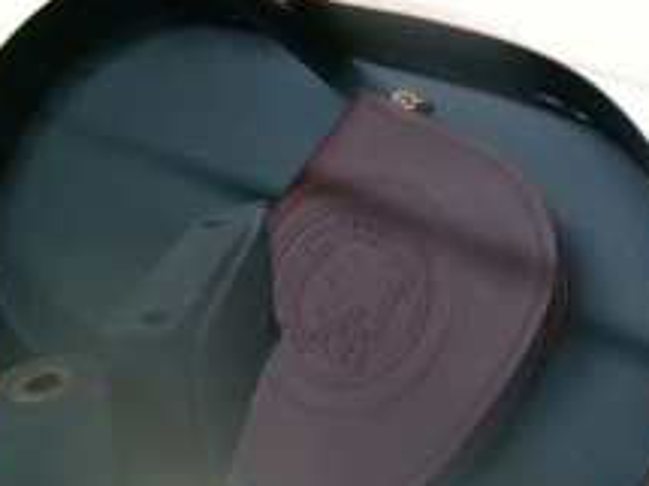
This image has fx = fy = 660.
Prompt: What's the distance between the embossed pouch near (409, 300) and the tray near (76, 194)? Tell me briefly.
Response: About 7.0 inches apart.

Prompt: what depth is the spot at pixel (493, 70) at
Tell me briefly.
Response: Close to 7.2 inches.

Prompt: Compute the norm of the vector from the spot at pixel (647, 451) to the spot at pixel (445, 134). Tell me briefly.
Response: It comes to 3.6 inches.

